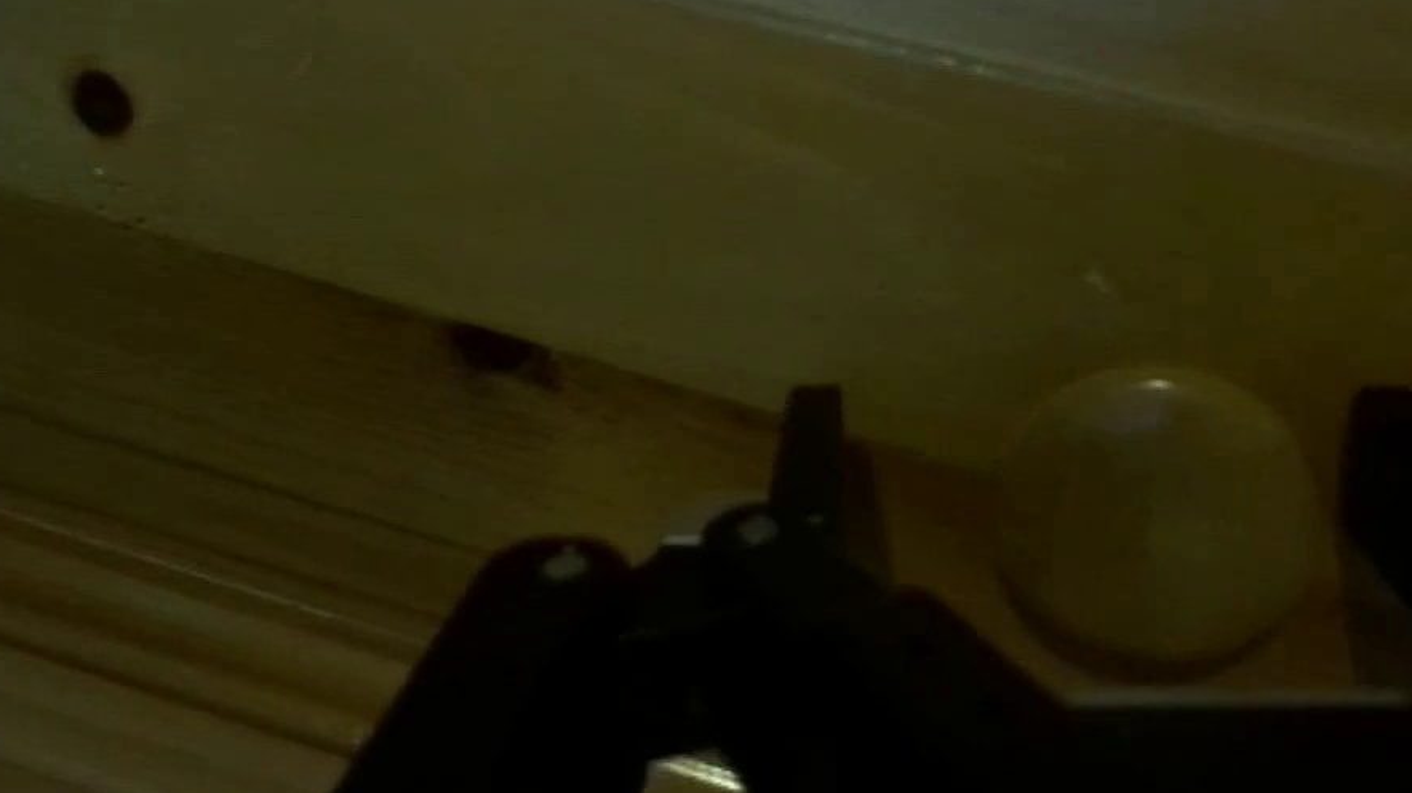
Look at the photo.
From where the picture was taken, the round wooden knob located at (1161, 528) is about 6.6 in away.
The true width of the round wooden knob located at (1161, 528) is 1.8 in.
